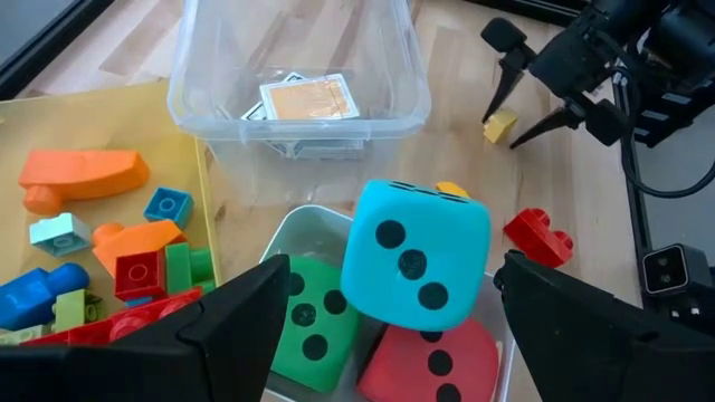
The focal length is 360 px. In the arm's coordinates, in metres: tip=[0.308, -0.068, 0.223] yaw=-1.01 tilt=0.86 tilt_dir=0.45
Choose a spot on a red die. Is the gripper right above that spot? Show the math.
Red die: at (430, 357)
Going straight down, the gripper lands at: (347, 342)
Gap right in the image ≈ 0.057 m
Gap up in the image ≈ -0.010 m
Image right, in the arm's axes = (cos(yaw), sin(yaw)) = (cos(-1.01), sin(-1.01)) = (0.532, -0.847)
Image up, in the arm's axes = (-sin(yaw), cos(yaw)) = (0.847, 0.532)
Move = gap right × image right + gap up × image up = 0.057 × (0.532, -0.847) + (-0.010) × (0.847, 0.532) = (0.022, -0.054) m
New position = tip + move = (0.308, -0.068) + (0.022, -0.054) = (0.330, -0.122) m
Distance to move = √(0.022² + (-0.054)²) = 0.058 m
Lined up (within 0.02 m)? 0.058 ≥ 0.02, so no
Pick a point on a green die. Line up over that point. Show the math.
Green die: at (316, 323)
Going straight down, the gripper lands at: (347, 342)
Gap right in the image ≈ -0.022 m
Gap up in the image ≈ 0.012 m
Image right, in the arm's axes = (cos(yaw), sin(yaw)) = (cos(-1.01), sin(-1.01)) = (0.532, -0.847)
Image up, in the arm's axes = (-sin(yaw), cos(yaw)) = (0.847, 0.532)
Move = gap right × image right + gap up × image up = -0.022 × (0.532, -0.847) + 0.012 × (0.847, 0.532) = (-0.002, 0.025) m
New position = tip + move = (0.308, -0.068) + (-0.002, 0.025) = (0.306, -0.043) m
Distance to move = √((-0.002)² + 0.025²) = 0.025 m
Lined up already (within 0.02 m)? 0.025 ≥ 0.02, so no
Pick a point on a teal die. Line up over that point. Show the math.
Teal die: at (416, 254)
Going straight down, the gripper lands at: (347, 342)
Gap right in the image ≈ 0.033 m
Gap up in the image ≈ 0.039 m
Image right, in the arm's axes = (cos(yaw), sin(yaw)) = (cos(-1.01), sin(-1.01)) = (0.532, -0.847)
Image up, in the arm's axes = (-sin(yaw), cos(yaw)) = (0.847, 0.532)
Move = gap right × image right + gap up × image up = 0.033 × (0.532, -0.847) + 0.039 × (0.847, 0.532) = (0.051, -0.007) m
New position = tip + move = (0.308, -0.068) + (0.051, -0.007) = (0.359, -0.075) m
Distance to move = √(0.051² + (-0.007)²) = 0.051 m
Lined up already (within 0.02 m)? 0.051 ≥ 0.02, so no
